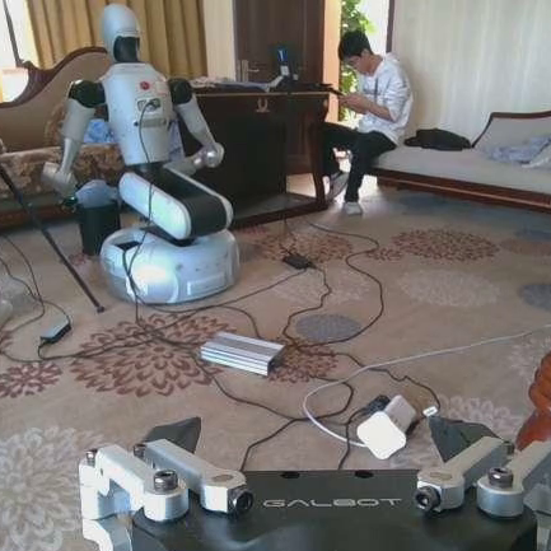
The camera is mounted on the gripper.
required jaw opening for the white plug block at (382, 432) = 10 cm.
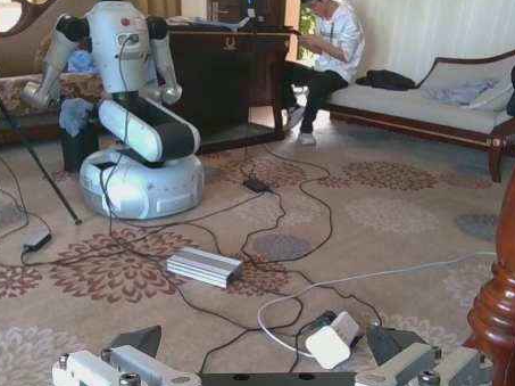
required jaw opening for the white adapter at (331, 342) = 10 cm.
